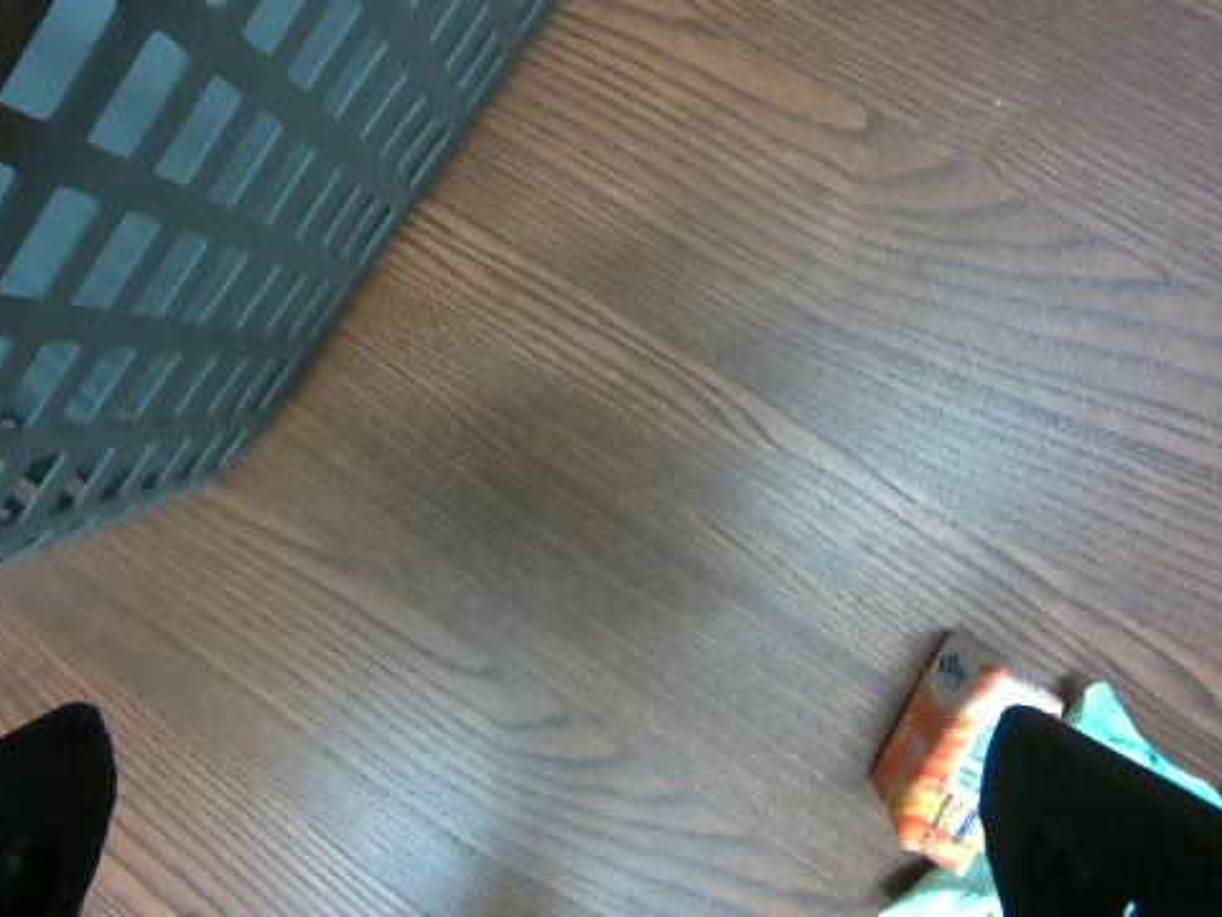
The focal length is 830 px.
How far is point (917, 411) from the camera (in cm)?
33.9
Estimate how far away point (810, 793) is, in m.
0.353
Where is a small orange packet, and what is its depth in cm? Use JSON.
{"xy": [930, 765], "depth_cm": 29.7}
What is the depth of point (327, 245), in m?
0.305
